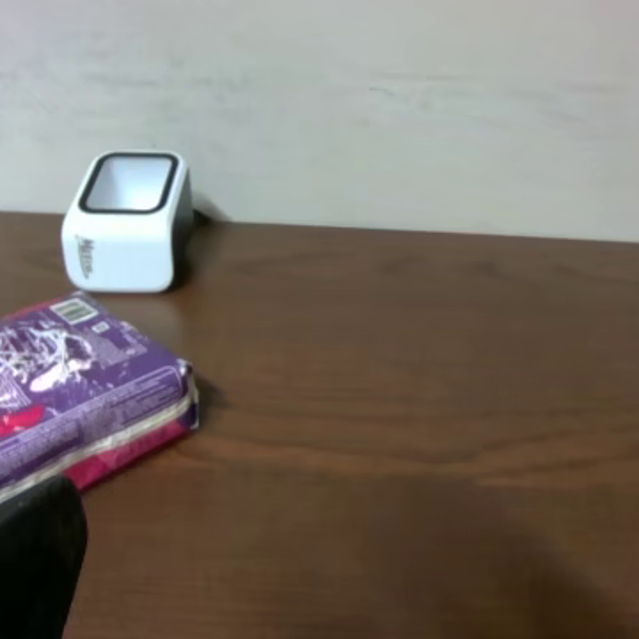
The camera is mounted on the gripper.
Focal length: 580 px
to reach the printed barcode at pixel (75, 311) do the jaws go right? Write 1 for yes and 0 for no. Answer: 0
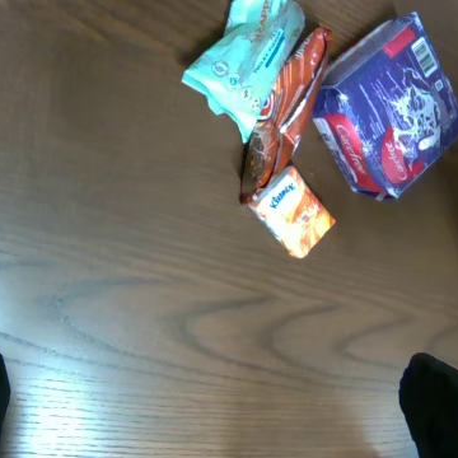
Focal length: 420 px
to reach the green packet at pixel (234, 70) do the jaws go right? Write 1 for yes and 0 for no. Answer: 1
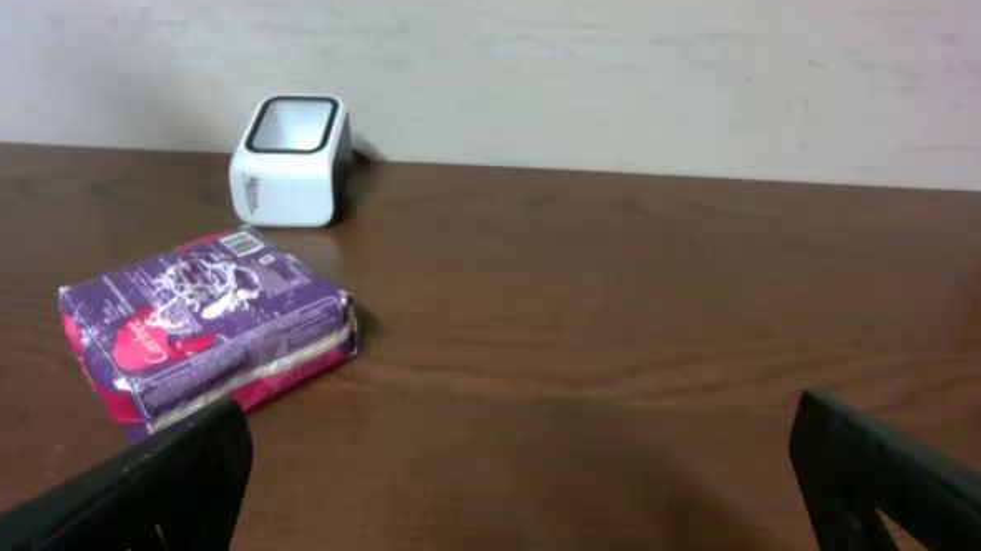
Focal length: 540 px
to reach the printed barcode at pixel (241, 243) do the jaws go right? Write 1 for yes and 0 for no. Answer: 0
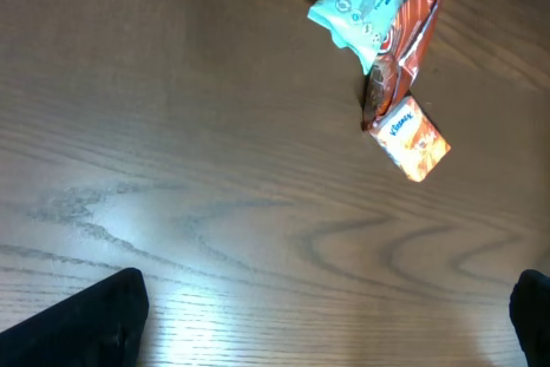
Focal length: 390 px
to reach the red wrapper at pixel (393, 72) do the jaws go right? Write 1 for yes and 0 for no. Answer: 1
